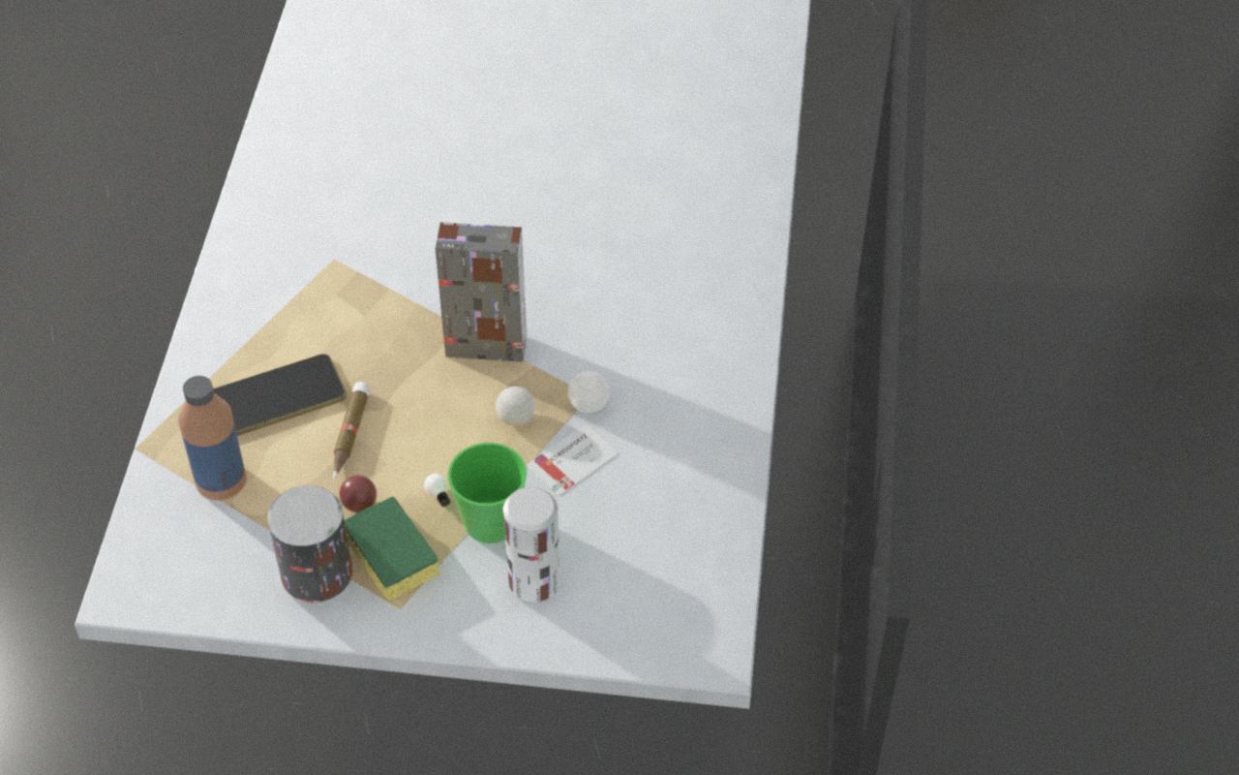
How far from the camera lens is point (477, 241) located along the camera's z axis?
2116 mm

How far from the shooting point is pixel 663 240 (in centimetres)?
236.5

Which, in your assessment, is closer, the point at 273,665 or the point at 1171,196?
the point at 273,665

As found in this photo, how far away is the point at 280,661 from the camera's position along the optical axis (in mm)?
2742

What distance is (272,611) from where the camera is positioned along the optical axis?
2.04 m

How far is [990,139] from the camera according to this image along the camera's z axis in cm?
339.8

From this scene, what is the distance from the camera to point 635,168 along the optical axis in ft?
8.01

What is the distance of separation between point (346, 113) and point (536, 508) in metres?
0.76

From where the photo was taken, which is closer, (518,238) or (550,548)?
(550,548)

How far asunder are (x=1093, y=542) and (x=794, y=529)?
1.408ft

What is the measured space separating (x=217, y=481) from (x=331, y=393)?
0.17 meters

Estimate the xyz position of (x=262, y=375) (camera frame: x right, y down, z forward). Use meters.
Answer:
(-0.396, -0.013, 2.220)

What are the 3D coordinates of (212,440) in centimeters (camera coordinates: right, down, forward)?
(-41.6, 5.4, 204.5)

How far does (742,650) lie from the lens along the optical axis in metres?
2.01

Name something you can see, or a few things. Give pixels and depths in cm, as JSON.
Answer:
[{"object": "ball", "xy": [589, 391], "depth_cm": 216.7}, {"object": "bulb", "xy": [438, 488], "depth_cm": 210.9}]

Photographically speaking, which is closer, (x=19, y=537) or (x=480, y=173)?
(x=480, y=173)

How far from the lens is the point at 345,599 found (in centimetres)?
204.5

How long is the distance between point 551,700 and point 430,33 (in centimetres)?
90.2
